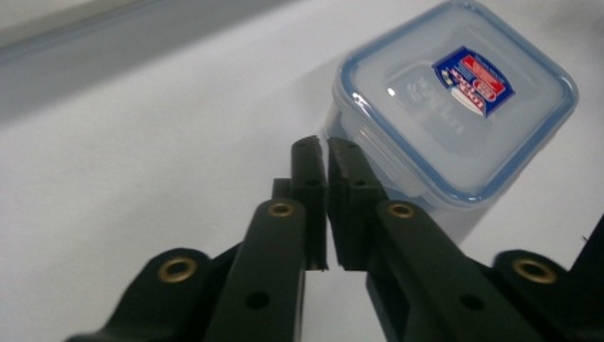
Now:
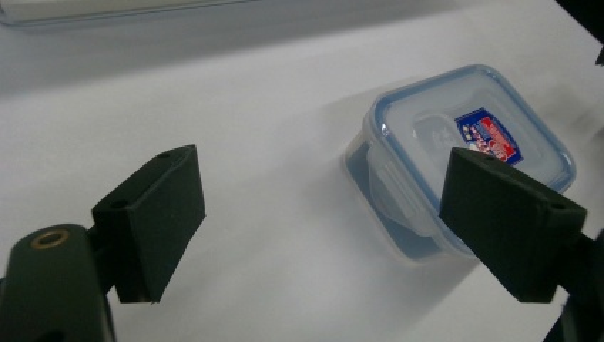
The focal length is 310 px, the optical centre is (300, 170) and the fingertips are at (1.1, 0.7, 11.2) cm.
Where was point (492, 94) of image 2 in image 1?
[473, 29]
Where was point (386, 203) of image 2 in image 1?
[373, 168]
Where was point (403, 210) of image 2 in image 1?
[388, 173]
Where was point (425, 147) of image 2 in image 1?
[402, 103]
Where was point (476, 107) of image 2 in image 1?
[455, 47]
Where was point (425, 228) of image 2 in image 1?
[413, 188]
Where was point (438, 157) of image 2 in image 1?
[417, 111]
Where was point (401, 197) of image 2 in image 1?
[383, 160]
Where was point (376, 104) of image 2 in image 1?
[342, 68]
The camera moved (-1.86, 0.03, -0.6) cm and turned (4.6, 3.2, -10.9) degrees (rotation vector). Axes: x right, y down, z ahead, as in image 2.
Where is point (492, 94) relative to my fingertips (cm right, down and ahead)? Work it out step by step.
Same point in image 1: (473, 29)
Lens distortion: small
With the camera's turn undone = (473, 29) rotated by (-4.6, -3.2, 10.9) degrees = (466, 93)
Shift in x = 466 − 492 = -26 px
Pixels from centre = 466 − 300 = 166 px
Depth = (focal length × move right − pixels from centre × move ahead) / shift = (310 × (-1.86) − 166 × (-0.6)) / (-26) = (-576.6 − (-99.6)) / (-26) = -477 / (-26) = 18.3 cm
Right of the camera ≈ 11.5 cm
Down from the camera ≈ -4.5 cm
From the fingertips = (right, down, depth) − fingertips = (11.5, -4.5, 18.3) − (1.1, 0.7, 11.2) = (10.4, -5.2, 7.1) cm
Between the fingers? no
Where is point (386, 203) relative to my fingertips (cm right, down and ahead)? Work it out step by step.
Same point in image 1: (373, 168)
Lens distortion: small
With the camera's turn undone = (373, 168) rotated by (-4.6, -3.2, 10.9) degrees = (352, 205)
Shift in x = 352 − 386 = -34 px
Pixels from centre = 352 − 300 = 52 px
Depth = (focal length × move right − pixels from centre × move ahead) / shift = (310 × (-1.86) − 52 × (-0.6)) / (-34) = (-576.6 − (-31.2)) / (-34) = -545.4 / (-34) = 16.0 cm
Right of the camera = (x − centre x) × depth / focal length = (386 − 300) × 16.0 / 310 = 4.4 cm
Down from the camera = (y − centre y) × depth / focal length = (203 − 170) × 16.0 / 310 = 1.7 cm
From the fingertips = (right, down, depth) − fingertips = (4.4, 1.7, 16.0) − (1.1, 0.7, 11.2) = (3.3, 1.0, 4.8) cm
Between the fingers? no
